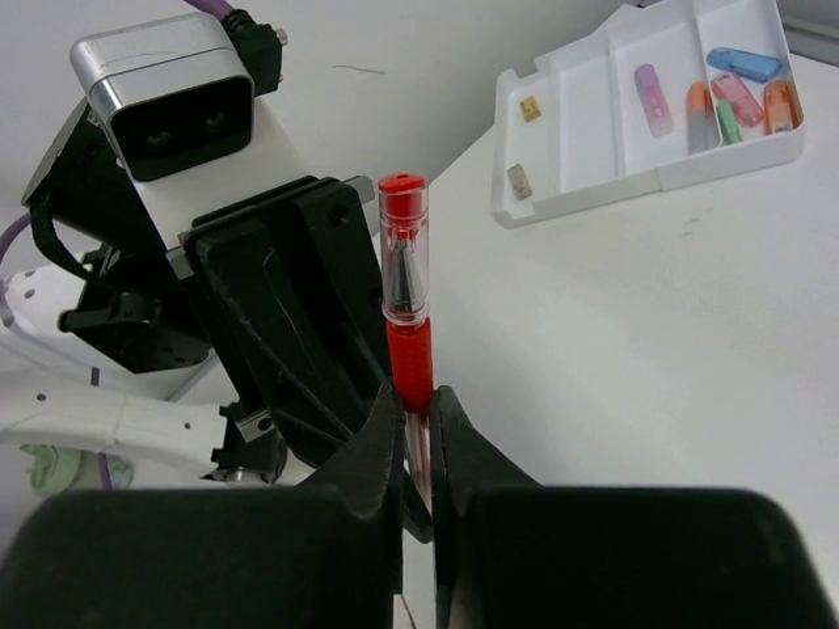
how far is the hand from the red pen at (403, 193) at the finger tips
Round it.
roughly 7 cm
